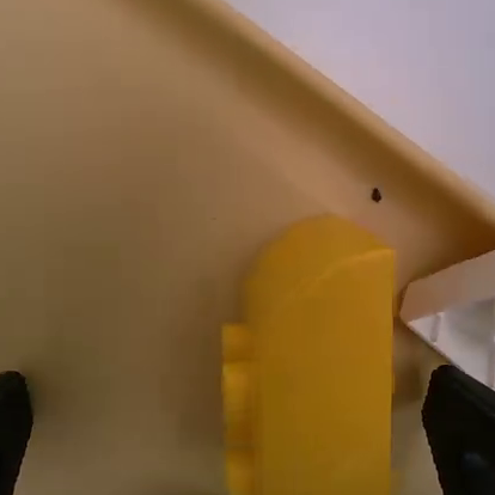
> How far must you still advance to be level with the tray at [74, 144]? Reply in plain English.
1.9 cm more.
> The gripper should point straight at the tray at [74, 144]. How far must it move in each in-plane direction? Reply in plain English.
Move the gripper 3.0 cm to the left and 4.7 cm up.
